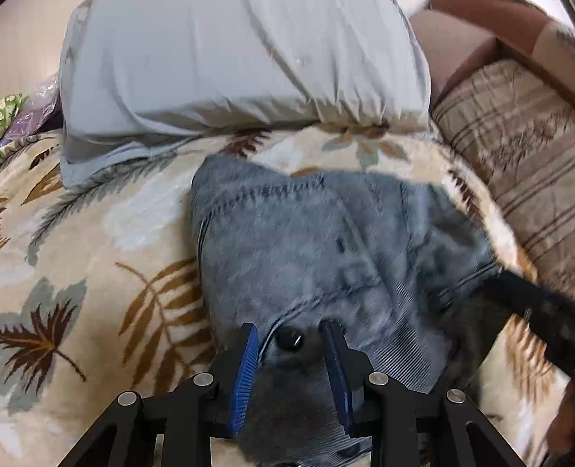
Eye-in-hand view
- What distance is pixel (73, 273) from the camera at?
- 7.3 inches
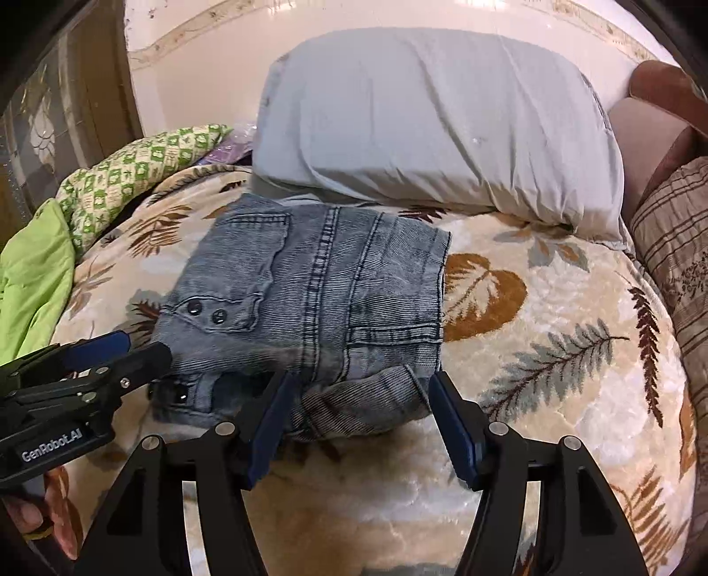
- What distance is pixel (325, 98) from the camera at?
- 12.3 inches
